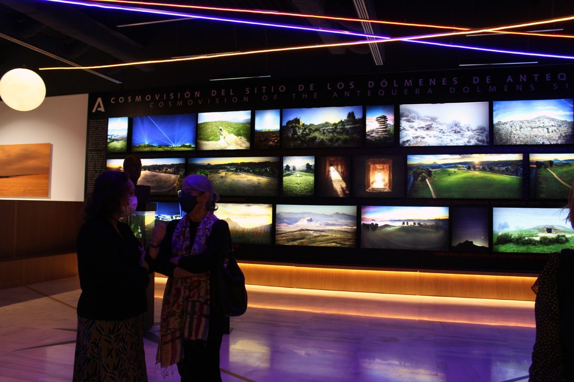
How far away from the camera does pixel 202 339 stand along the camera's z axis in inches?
93.4

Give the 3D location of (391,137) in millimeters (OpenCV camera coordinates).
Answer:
(1704, -866, 7070)

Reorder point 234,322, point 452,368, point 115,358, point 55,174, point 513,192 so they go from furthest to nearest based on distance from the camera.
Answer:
point 55,174 → point 513,192 → point 234,322 → point 452,368 → point 115,358

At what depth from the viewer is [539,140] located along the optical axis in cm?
652

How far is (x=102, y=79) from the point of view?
8922 mm

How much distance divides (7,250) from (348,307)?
5625mm

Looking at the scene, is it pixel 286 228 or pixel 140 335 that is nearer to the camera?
pixel 140 335

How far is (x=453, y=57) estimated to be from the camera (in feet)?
23.0

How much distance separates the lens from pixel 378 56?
21.6ft

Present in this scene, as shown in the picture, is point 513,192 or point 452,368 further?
point 513,192

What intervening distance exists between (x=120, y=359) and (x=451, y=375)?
2759mm

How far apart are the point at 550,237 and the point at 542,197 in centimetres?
60

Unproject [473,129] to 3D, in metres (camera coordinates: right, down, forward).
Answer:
(2.90, -0.96, 6.77)

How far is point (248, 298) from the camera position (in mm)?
6594

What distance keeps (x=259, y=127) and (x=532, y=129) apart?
14.2 ft

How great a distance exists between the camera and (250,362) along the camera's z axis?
3.88 metres

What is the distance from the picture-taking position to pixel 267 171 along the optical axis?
7.61 m

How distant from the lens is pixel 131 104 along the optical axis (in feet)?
28.0

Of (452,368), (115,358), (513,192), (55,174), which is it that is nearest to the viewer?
(115,358)

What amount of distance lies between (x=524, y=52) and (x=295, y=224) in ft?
14.1

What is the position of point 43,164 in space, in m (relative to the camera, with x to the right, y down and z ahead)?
(-5.04, -0.54, 9.03)

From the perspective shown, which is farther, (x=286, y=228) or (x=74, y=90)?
(x=74, y=90)

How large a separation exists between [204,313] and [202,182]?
0.75 metres
